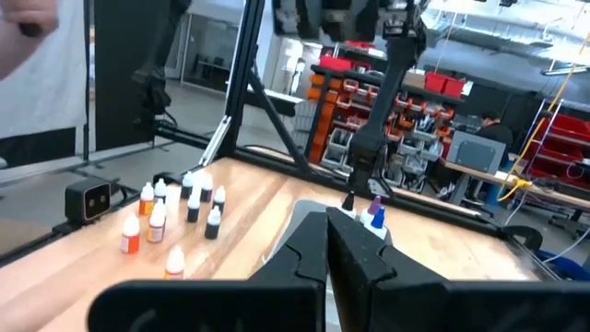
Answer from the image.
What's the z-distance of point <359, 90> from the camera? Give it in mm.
Around 2224mm.

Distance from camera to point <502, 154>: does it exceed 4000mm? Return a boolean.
False

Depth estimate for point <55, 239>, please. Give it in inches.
Around 13.7in.

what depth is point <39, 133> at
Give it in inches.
Around 74.3in.

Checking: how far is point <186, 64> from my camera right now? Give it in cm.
Around 413.1cm.

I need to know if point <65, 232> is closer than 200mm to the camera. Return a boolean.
False

